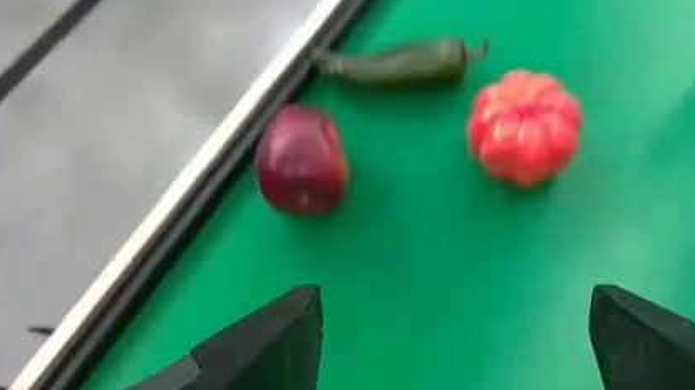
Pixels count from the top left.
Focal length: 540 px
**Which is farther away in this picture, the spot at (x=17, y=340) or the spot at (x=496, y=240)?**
That would be the spot at (x=17, y=340).

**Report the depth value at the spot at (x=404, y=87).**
45.7 centimeters or so.

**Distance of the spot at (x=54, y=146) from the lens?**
Close to 160.1 centimeters.

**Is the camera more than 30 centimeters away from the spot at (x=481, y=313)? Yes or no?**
yes

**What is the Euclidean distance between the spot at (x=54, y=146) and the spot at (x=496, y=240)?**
Estimated: 152.6 centimeters.

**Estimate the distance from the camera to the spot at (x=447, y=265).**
Its depth is about 38.5 centimeters.

